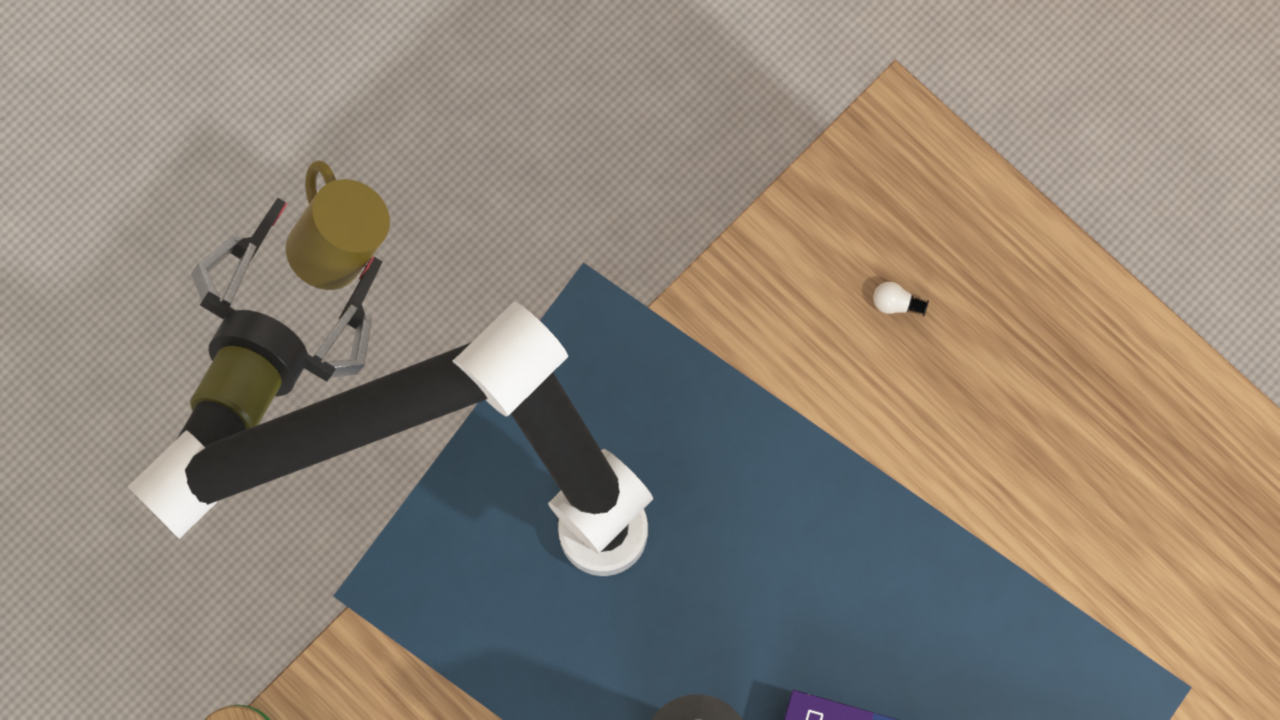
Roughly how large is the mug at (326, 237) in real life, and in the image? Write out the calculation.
True span: about 10.0 cm
Edge pixels: (304, 280), (358, 181)
Span in pixels = sqrt((358 - 304)^2 + (280 - 181)^2) = 113 px
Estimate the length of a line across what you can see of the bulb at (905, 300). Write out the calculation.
True span: about 4.9 cm
Edge pixels: (874, 293), (926, 306)
Span in pixels = sqrt((926 - 874)^2 + (306 - 293)^2) = 54 px
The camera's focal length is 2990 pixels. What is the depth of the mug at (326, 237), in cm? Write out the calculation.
Depth = focal length * true span / span in pixels = 2990 * 10.0 / 113 = 264.6 cm
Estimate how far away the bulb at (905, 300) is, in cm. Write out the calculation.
Depth = focal length * true span / span in pixels = 2990 * 4.9 / 54 = 271.3 cm
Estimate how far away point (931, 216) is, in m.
2.763
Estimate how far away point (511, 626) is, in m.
2.677
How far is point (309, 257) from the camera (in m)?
2.577
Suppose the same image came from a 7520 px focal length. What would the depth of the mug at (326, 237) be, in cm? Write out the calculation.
Depth = focal length * true span / span in pixels = 7520 * 10.0 / 113 = 665.5 cm
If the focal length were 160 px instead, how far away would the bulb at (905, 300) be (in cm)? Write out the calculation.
Depth = focal length * true span / span in pixels = 160 * 4.9 / 54 = 14.5 cm
